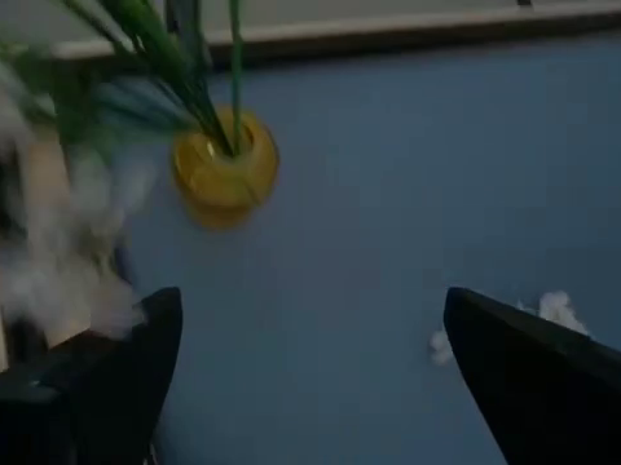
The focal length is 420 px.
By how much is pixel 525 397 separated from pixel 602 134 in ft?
1.647

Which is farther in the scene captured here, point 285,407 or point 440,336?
point 440,336

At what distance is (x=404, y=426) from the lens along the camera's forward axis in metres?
0.330

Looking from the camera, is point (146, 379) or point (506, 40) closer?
point (146, 379)

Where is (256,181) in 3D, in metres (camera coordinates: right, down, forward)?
(-0.034, -0.032, 0.264)

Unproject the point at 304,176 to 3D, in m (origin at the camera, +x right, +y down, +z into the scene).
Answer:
(-0.006, -0.048, 0.361)

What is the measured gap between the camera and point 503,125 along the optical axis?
0.442 meters

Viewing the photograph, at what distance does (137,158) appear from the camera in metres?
0.325

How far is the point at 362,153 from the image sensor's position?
1.260 ft

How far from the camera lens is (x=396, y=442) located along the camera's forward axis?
12.82 inches

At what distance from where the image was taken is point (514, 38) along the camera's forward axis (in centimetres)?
47.9

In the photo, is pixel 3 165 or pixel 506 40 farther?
pixel 506 40

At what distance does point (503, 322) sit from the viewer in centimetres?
8.7

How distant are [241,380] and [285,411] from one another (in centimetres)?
4.0

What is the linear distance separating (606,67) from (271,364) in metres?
0.508

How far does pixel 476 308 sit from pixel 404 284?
0.886 feet

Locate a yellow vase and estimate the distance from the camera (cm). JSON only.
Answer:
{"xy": [225, 165], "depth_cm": 25.3}

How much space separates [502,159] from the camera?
429mm
